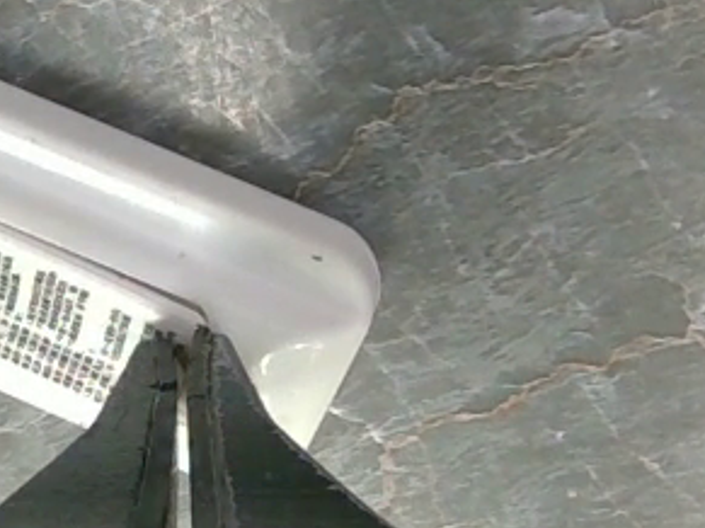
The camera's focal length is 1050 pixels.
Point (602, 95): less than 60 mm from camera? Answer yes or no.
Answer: No.
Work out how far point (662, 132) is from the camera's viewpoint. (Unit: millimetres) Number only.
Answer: 150
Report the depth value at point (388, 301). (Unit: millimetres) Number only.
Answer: 167
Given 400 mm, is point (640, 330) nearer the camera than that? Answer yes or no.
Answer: Yes.
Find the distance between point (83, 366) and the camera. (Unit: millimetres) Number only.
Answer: 152
